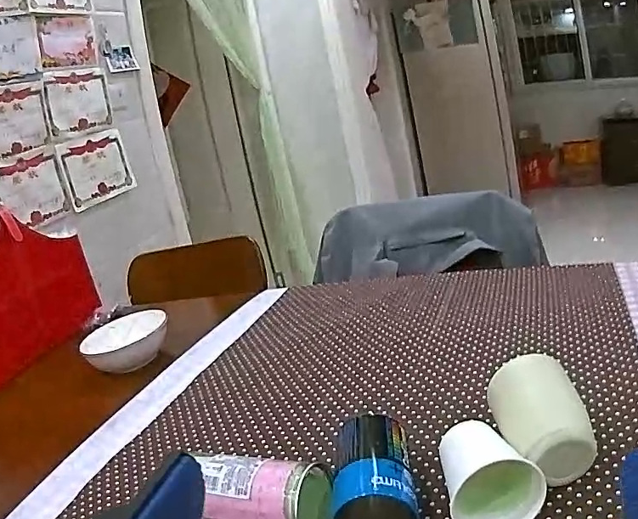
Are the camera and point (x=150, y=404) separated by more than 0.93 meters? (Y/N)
N

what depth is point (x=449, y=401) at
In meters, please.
roughly 0.534 meters

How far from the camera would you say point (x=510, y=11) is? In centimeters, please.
roughly 442.3 centimeters

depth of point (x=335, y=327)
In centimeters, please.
roughly 79.5 centimeters

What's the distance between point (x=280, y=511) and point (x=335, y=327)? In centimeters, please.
roughly 44.6 centimeters

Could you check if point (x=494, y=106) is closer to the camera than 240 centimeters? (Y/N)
N

